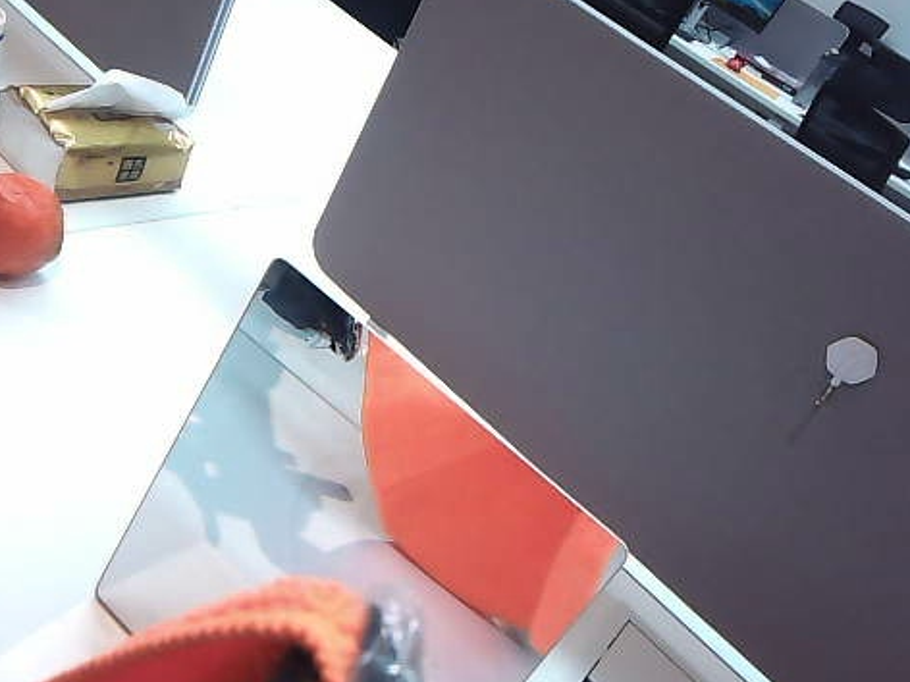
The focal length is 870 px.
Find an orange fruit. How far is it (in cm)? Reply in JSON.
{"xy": [6, 218], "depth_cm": 60.0}
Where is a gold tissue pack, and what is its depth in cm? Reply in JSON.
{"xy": [83, 151], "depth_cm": 72.5}
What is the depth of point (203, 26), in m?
0.832
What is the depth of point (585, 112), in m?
0.638
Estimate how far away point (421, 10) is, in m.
0.696
